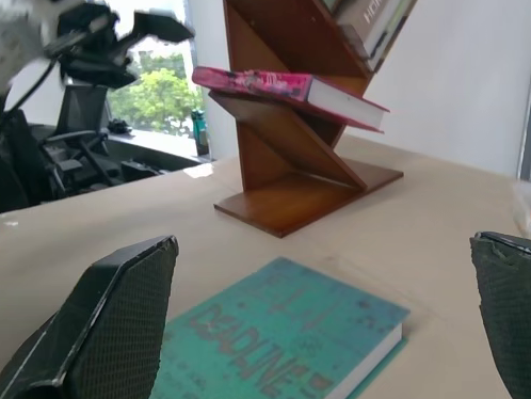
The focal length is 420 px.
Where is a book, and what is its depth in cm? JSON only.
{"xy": [288, 89], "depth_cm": 45.8}
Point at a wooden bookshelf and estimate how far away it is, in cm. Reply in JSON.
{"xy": [302, 176], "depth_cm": 71.2}
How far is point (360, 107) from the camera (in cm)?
49.4
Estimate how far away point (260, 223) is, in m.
0.569
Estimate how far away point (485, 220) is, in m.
0.531
